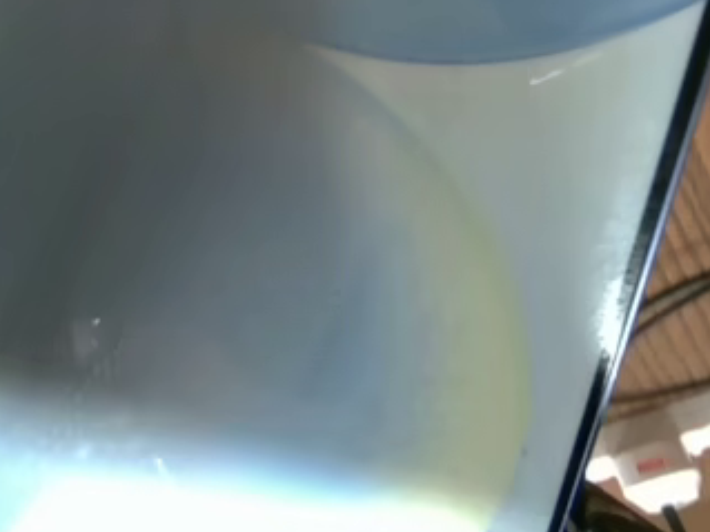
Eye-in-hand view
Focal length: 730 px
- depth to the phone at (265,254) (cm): 7.7
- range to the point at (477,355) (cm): 8.5
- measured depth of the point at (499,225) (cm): 7.9
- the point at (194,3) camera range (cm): 6.4
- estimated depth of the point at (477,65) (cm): 7.0
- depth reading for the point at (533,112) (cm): 7.3
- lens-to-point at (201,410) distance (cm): 8.4
